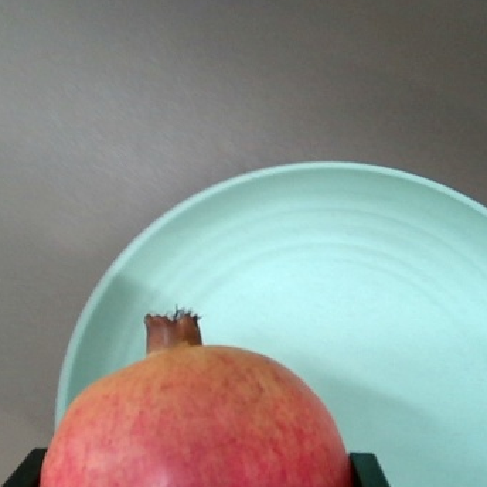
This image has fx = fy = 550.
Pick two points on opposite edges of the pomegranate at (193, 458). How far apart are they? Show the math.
Actual size: about 7.2 cm
Endpoints: (46, 458), (347, 458)
Apparent size = 347 - 46 = 301 px
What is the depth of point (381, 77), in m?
0.246
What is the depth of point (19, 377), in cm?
26.7
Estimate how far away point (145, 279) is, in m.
0.240
